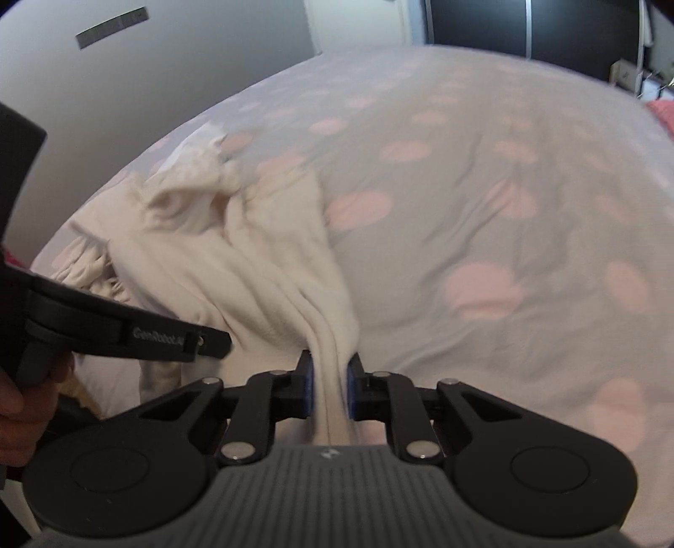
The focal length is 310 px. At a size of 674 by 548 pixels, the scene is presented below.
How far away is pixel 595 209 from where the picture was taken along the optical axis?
1.000 feet

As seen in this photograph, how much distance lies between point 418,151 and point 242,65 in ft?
6.35

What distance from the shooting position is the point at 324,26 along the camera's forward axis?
201.5 cm

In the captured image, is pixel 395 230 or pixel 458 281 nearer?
pixel 458 281

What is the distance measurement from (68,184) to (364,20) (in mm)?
2362

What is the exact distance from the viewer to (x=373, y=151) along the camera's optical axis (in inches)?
17.51

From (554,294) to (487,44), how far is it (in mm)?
2414

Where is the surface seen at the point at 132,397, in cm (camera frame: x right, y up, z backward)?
(-19.4, -11.0, -25.0)

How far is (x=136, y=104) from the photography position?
1226mm

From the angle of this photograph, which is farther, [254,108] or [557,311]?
[254,108]

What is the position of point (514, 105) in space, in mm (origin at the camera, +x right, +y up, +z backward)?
(425, 416, -555)

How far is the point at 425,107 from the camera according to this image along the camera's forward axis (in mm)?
559

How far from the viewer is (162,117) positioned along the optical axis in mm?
1395

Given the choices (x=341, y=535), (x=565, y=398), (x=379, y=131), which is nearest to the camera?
(x=341, y=535)

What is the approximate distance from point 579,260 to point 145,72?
1.91 metres

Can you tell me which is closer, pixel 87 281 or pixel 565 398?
pixel 565 398

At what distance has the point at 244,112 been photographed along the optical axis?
719mm

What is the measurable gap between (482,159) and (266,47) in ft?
7.15

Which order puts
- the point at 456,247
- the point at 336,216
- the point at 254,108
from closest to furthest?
the point at 456,247
the point at 336,216
the point at 254,108

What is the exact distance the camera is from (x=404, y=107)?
567 mm

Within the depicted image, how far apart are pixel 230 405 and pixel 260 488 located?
40mm

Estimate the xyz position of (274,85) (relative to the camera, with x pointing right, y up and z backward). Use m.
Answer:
(-0.189, 0.663, -0.888)

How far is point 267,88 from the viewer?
0.86 metres
